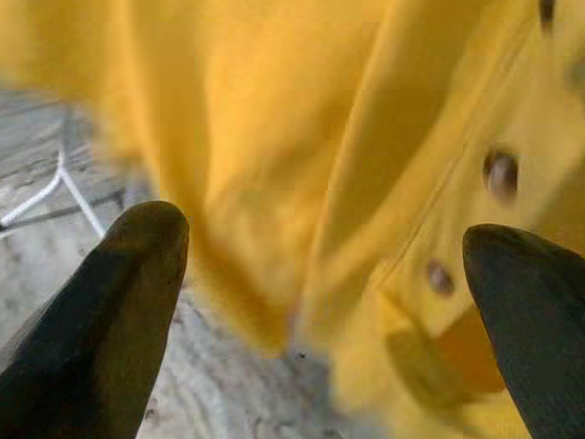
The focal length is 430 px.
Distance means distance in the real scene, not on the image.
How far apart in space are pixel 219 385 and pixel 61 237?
0.511 meters

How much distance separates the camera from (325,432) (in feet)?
2.425

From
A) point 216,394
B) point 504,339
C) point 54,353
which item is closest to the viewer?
point 54,353

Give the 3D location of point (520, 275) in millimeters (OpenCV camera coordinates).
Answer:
(42, 10, 78)

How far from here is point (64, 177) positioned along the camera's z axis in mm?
922

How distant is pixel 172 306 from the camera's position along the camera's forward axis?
9.5 centimetres

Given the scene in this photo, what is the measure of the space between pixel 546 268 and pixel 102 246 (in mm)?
78

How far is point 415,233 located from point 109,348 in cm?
9.3

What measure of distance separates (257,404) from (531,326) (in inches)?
30.32

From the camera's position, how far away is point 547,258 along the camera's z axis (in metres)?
0.075

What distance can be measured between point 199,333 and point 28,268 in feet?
1.384

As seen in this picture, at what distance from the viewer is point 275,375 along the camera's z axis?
31.46 inches

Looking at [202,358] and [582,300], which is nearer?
[582,300]

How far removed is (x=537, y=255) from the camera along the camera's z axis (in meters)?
0.077

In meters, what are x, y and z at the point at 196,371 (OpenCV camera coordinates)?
(-0.182, 0.286, 0.806)

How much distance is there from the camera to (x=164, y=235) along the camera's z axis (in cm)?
8.8

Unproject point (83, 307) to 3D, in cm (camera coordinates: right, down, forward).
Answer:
(-3.0, 1.3, 6.1)

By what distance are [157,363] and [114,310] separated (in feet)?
0.093

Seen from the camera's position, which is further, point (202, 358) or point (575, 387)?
point (202, 358)

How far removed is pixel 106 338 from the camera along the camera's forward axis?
0.061 m

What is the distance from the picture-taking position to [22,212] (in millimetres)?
973

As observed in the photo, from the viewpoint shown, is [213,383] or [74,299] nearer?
[74,299]

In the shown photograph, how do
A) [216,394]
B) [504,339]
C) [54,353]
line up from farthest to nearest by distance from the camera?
[216,394], [504,339], [54,353]
